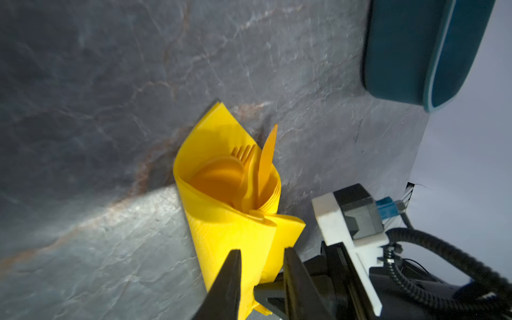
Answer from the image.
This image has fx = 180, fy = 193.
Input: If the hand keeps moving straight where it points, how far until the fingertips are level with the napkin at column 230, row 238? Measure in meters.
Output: 0.023 m
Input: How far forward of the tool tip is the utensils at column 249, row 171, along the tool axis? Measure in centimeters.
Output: 6.1 cm
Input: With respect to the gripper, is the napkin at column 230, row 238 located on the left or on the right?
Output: Left
